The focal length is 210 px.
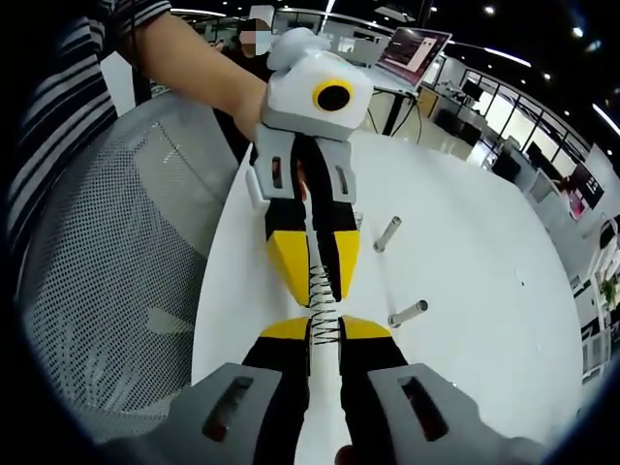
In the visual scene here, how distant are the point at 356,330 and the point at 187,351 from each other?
206 mm

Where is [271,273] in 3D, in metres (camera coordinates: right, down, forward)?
(-0.051, 0.048, 0.219)

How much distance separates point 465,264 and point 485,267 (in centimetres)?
6.4

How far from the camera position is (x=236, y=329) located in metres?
0.173

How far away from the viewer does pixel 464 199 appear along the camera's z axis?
41.1 cm

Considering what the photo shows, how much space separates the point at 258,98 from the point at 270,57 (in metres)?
0.056

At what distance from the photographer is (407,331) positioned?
0.197 m

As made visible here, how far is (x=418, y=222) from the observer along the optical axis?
0.318 meters

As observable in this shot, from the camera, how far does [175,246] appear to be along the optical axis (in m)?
0.204

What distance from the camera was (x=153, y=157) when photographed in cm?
17.3

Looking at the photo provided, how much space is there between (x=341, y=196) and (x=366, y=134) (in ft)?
1.492

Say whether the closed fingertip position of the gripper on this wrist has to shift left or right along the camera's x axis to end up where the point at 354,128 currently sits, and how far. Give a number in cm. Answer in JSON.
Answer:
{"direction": "right", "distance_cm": 2.4}

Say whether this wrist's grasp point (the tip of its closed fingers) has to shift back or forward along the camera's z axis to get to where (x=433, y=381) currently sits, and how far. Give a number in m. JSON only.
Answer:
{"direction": "back", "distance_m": 0.082}

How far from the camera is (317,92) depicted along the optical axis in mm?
109

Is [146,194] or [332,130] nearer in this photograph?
[332,130]

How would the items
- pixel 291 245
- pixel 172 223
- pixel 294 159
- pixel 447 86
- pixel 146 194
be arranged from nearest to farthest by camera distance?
pixel 291 245, pixel 294 159, pixel 146 194, pixel 172 223, pixel 447 86

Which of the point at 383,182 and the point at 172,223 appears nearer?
the point at 172,223

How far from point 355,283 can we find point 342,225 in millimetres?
113

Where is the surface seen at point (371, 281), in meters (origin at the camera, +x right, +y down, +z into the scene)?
(0.064, 0.061, 0.234)

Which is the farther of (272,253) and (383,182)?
(383,182)

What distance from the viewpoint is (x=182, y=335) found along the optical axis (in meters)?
0.174

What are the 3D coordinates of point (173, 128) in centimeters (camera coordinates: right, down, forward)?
(-18.9, -13.4, 19.6)

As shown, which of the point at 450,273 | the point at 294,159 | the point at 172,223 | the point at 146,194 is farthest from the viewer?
the point at 450,273

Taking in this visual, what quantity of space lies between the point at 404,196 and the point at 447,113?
4.917 m

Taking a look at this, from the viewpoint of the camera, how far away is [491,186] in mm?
529

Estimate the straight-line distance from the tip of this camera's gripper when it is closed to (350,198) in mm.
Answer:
92

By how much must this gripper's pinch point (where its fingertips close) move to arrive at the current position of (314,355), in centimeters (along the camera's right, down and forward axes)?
(-0.7, 5.8, 4.6)
